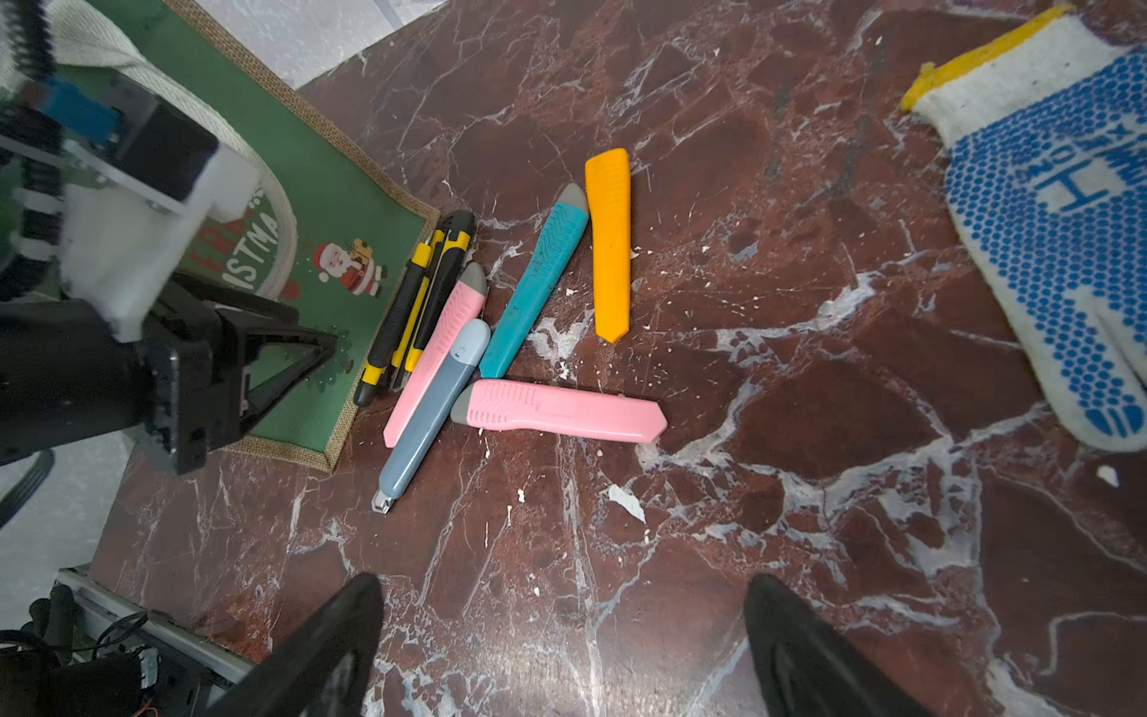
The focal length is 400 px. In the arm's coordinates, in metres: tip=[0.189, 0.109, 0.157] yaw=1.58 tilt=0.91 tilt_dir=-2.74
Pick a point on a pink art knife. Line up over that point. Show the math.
Pink art knife: at (496, 404)
Spot straight below the gripper: (684, 551)
Gap right in the picture ≈ -0.120 m
Gap up in the picture ≈ 0.086 m
Picture right, in the arm's axes = (cos(yaw), sin(yaw)) = (cos(1.58), sin(1.58)) = (-0.009, 1.000)
Picture up, in the arm's axes = (-sin(yaw), cos(yaw)) = (-1.000, -0.009)
Move = gap right × picture right + gap up × picture up = -0.120 × (-0.009, 1.000) + 0.086 × (-1.000, -0.009) = (-0.085, -0.121) m
Goal = tip + move = (0.189, 0.109) + (-0.085, -0.121) = (0.104, -0.012) m
Distance to move = √((-0.085)² + (-0.121)²) = 0.148 m
Lined up to begin with (within 0.02 m)? 0.148 ≥ 0.02, so no
